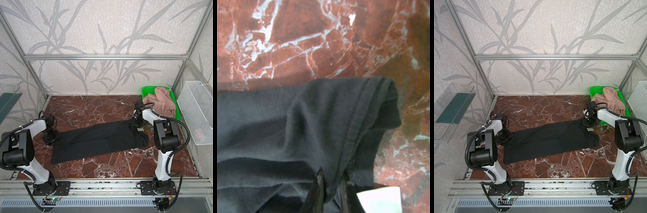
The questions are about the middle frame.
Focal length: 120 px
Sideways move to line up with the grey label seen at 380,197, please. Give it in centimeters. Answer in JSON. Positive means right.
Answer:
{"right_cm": 4.6}
